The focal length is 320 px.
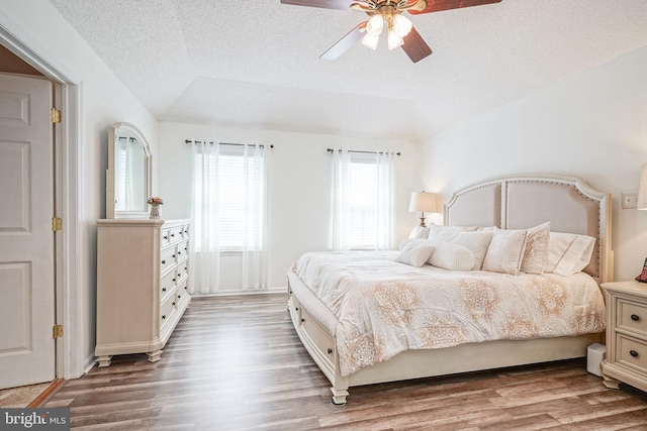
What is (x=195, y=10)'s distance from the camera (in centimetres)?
262

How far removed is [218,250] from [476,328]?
3.51 meters

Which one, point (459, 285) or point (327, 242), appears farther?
point (327, 242)

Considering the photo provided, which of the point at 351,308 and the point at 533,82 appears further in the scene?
the point at 533,82

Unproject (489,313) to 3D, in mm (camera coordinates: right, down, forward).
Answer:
(1201, 708, 2305)

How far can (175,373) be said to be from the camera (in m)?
2.39

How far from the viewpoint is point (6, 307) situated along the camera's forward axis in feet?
6.98

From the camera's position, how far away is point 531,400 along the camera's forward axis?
2.10 m

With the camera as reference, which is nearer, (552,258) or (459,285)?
(459,285)

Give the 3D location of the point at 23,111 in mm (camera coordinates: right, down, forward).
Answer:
(-2030, -705, 2160)

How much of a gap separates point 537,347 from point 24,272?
3.75m

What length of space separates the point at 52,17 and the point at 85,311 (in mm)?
2027

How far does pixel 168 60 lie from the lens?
3148 millimetres

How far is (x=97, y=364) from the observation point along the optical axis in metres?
2.52

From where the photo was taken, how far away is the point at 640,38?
7.93 ft

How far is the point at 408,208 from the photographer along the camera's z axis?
5258mm

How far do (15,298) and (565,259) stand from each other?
4.16 meters

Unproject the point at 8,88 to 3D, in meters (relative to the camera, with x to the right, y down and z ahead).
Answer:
(-2.11, -0.85, 2.14)

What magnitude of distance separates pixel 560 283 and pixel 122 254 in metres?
3.46

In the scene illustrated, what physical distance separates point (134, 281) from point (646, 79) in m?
4.26

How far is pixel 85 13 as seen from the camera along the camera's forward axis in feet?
7.30

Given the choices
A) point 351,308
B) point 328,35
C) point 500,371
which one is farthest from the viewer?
point 328,35

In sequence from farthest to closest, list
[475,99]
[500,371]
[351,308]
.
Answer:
[475,99], [500,371], [351,308]
